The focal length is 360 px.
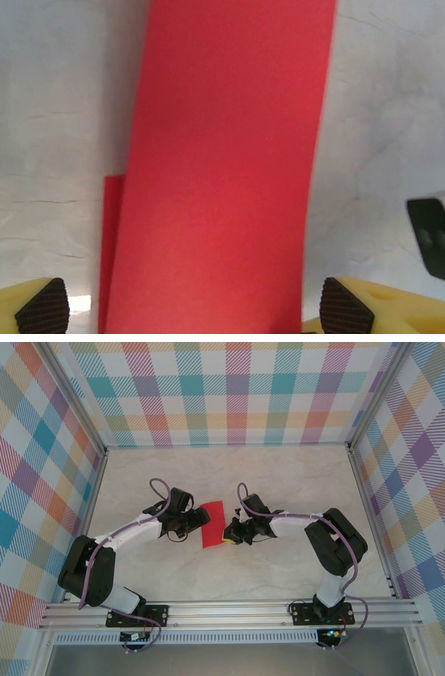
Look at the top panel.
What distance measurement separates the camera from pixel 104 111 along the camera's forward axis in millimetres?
137

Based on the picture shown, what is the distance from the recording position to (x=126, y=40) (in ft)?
0.450

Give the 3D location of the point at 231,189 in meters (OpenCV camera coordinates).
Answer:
(0.004, 0.011, 0.168)

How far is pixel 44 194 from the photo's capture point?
0.423 feet

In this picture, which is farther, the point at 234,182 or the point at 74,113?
the point at 234,182

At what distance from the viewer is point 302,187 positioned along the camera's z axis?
0.191 metres

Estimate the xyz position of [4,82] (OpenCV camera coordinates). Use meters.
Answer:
(-0.074, -0.029, 0.114)

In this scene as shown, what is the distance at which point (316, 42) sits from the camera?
0.188 m

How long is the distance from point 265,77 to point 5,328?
0.144 m

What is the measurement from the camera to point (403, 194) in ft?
0.951

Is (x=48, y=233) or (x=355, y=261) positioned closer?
(x=48, y=233)

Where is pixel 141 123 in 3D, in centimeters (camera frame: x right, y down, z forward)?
(-3.3, -1.8, 14.4)

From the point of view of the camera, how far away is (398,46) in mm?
249

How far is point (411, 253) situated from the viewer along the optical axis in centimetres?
31.8

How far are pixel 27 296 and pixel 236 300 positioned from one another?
11.6 centimetres

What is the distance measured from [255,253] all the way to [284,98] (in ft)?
0.253

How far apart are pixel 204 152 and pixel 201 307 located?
7.1cm

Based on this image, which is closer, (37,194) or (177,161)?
(37,194)

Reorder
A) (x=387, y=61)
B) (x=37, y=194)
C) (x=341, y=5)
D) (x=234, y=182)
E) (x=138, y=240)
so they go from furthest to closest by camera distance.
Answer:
1. (x=387, y=61)
2. (x=341, y=5)
3. (x=234, y=182)
4. (x=138, y=240)
5. (x=37, y=194)

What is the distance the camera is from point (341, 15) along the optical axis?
0.209 meters

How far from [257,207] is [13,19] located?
128mm

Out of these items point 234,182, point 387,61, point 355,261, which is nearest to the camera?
point 234,182

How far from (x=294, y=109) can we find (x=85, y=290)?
0.130m
